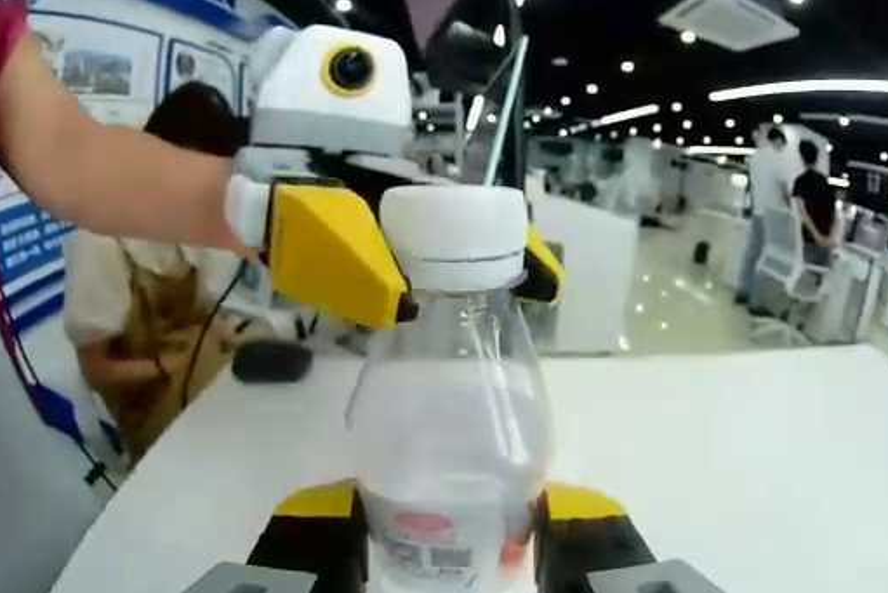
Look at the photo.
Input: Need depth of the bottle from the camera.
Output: 80 mm
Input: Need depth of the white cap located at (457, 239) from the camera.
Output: 72 mm
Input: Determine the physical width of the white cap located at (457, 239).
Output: 30 mm
